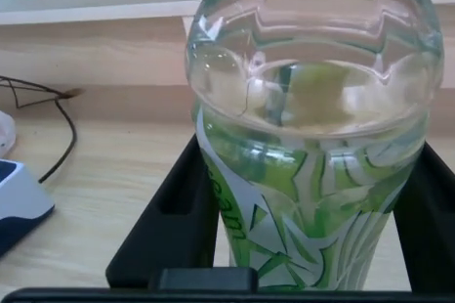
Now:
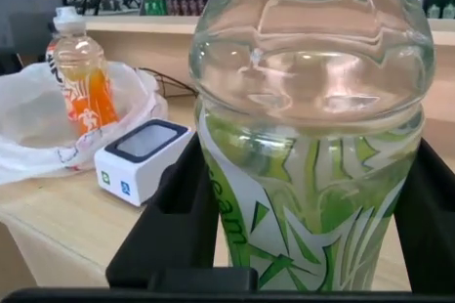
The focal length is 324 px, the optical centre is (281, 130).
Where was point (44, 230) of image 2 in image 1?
out of view
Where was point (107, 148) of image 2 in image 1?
out of view
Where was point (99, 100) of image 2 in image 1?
out of view
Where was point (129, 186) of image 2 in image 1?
out of view
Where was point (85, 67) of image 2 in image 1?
out of view
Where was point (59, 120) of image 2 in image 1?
out of view
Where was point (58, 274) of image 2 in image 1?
out of view
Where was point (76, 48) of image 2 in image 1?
out of view
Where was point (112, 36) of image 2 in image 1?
out of view
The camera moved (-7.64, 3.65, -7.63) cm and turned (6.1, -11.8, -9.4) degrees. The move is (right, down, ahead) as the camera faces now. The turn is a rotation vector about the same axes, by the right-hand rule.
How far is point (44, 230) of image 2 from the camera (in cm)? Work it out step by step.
Match in image 1: out of view, so can't triangulate
Depth by eye ≈ 39.4 cm
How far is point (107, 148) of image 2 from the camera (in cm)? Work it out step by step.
Match in image 1: out of view, so can't triangulate
Depth by eye ≈ 43.6 cm
